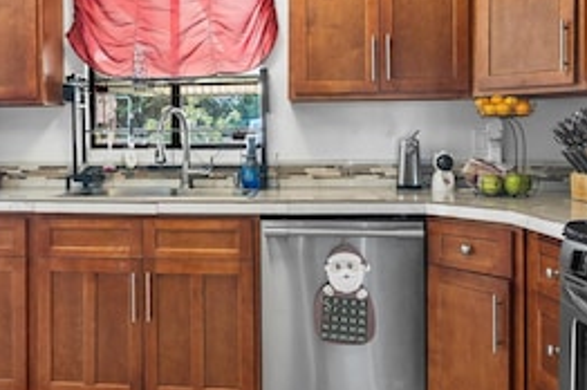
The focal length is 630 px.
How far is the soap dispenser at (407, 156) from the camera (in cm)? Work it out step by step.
Edges: (409, 132), (408, 189)
True span ~ 27.9 cm
Apparent span = sqrt((409 - 408)**2 + (189 - 132)**2) = 57 px
Distance = focal length * true span / apparent span = 630 * 27.9 / 57 = 308.4 cm
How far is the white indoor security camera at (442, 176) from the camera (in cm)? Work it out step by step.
Edges: (443, 151), (443, 202)
True span ~ 23.4 cm
Apparent span = 202 - 151 = 51 px
Distance = focal length * true span / apparent span = 630 * 23.4 / 51 = 289.1 cm
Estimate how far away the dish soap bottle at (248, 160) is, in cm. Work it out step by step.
Edges: (247, 134), (253, 192)
True span ~ 30.0 cm
Apparent span = sqrt((253 - 247)**2 + (192 - 134)**2) = 58 px
Distance = focal length * true span / apparent span = 630 * 30.0 / 58 = 325.9 cm
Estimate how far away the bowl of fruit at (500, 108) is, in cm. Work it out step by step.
Edges: (475, 106), (533, 106)
True span ~ 27.6 cm
Apparent span = 533 - 475 = 58 px
Distance = focal length * true span / apparent span = 630 * 27.6 / 58 = 299.8 cm
